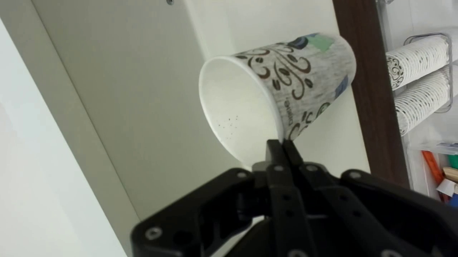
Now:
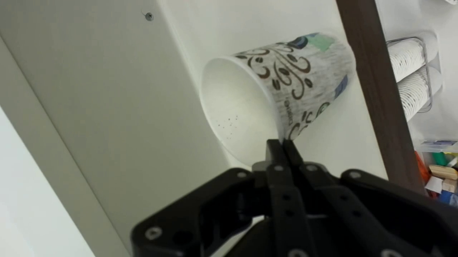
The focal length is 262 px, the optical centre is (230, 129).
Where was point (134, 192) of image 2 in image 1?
[146, 164]
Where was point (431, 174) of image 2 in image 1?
[445, 176]
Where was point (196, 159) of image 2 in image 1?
[205, 138]
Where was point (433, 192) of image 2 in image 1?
[444, 195]
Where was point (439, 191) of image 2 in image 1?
[450, 194]
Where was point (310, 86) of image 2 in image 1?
moved
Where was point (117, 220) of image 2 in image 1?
[130, 187]
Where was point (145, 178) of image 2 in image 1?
[157, 152]
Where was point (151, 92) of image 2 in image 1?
[167, 73]
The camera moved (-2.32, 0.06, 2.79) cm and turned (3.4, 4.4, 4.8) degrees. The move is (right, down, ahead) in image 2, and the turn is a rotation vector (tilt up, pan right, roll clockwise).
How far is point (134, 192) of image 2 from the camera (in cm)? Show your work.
Same point in image 1: (146, 164)
Lens distortion: small
Corrected for the turn = (146, 164) rotated by (-3.4, -4.4, -4.8) degrees = (126, 189)
Disparity in x = 126 - 134 = -8 px, too small to triangulate
Depth by eye ≈ 43.6 cm
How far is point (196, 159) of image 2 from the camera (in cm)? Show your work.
Same point in image 1: (205, 138)
Lens distortion: small
Corrected for the turn = (205, 138) rotated by (-3.4, -4.4, -4.8) degrees = (186, 157)
Disparity in x = 186 - 196 = -10 px
Pixels from centre = 186 - 230 = -44 px
Depth = (focal length * move right - pixels from centre * move ahead) / disparity = (262 * (-2.32) - (-44) * 2.79) / (-10) = (-607.84 - (-122.76)) / (-10) = -485.08 / (-10) = 48.5 cm
